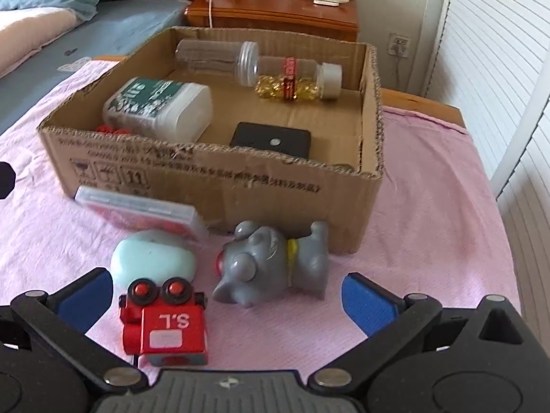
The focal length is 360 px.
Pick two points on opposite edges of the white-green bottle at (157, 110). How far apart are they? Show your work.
True size ≈ 10.0 cm
Edge pixels: (103, 104), (211, 116)
Size in pixels = √((211 − 103)² + (116 − 104)²) = 109 px
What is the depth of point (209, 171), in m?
0.23
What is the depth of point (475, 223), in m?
0.26
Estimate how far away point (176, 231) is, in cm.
24.2
